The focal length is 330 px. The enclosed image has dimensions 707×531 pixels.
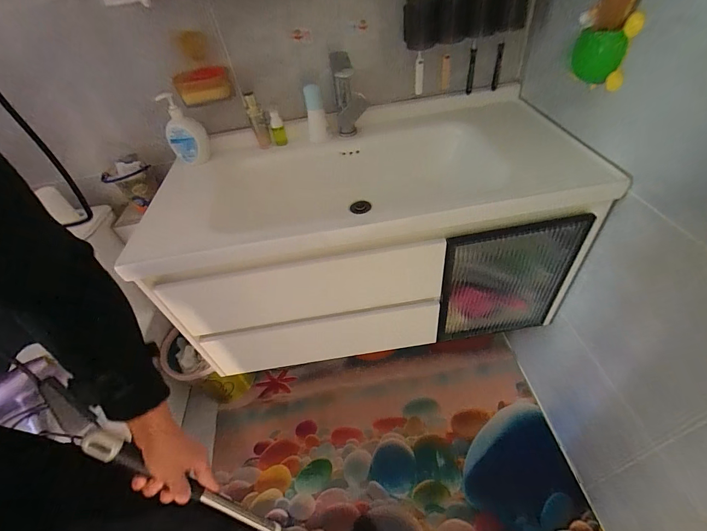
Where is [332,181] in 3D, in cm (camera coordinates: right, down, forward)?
(-6.1, -24.1, 93.3)

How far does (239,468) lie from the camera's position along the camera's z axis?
1108 millimetres

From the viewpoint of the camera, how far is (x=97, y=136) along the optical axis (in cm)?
90.1

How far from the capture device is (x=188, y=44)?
0.834m

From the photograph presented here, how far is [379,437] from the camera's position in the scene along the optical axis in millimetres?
1132

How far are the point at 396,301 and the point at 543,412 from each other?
0.749 meters

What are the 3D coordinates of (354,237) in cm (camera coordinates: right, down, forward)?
(0.2, -5.5, 65.2)

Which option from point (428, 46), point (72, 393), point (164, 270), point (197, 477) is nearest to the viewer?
point (72, 393)

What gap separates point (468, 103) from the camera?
3.049 ft

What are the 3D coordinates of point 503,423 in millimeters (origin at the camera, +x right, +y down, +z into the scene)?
(522, 547, 1131)

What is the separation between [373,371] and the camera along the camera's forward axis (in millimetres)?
1297

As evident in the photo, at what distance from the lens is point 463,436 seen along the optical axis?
3.689 feet

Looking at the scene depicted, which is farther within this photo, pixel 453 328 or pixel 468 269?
pixel 453 328

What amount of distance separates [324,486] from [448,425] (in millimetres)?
459

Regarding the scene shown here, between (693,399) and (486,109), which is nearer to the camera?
(693,399)

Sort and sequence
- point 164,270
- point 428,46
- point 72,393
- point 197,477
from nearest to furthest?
point 72,393 → point 197,477 → point 164,270 → point 428,46

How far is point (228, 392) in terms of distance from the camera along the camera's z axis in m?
1.262

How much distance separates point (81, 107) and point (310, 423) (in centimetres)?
119.3

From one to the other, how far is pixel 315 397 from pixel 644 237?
110.9 cm

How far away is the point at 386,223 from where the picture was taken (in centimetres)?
62.9

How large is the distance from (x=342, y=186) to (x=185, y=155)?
1.445 feet

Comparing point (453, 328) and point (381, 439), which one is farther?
point (381, 439)

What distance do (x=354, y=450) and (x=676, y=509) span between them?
32.21 inches
